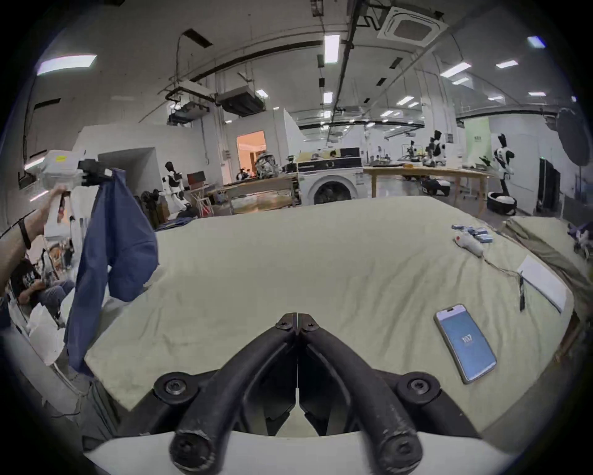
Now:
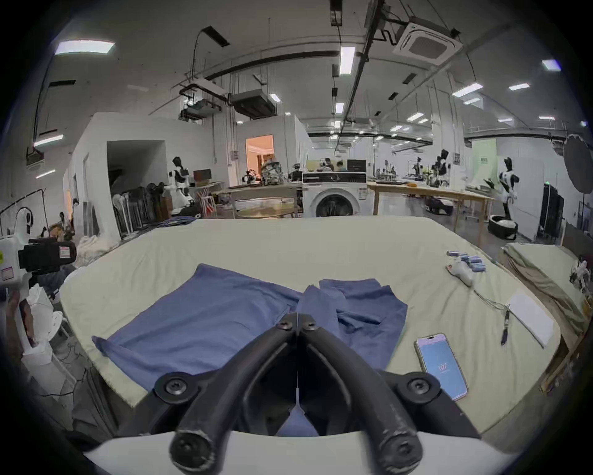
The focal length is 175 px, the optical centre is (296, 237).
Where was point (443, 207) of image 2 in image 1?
[440, 188]
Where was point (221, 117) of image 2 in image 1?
[209, 118]
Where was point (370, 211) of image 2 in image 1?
[368, 195]
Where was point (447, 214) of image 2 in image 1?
[444, 194]
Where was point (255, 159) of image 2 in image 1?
[248, 156]
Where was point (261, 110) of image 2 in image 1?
[249, 106]
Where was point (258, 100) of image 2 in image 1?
[246, 97]
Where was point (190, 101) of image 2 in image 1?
[177, 105]
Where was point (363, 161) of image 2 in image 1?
[356, 149]
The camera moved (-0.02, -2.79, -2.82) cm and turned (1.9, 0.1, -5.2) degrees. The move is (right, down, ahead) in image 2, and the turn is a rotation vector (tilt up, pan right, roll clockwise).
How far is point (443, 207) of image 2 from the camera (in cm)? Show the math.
Match in image 1: (440, 188)
Lens distortion: too large to triangulate
Estimated depth ~ 307.6 cm
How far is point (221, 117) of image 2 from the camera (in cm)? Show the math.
Match in image 1: (209, 118)
Lens distortion: too large to triangulate
Estimated depth ~ 506.2 cm
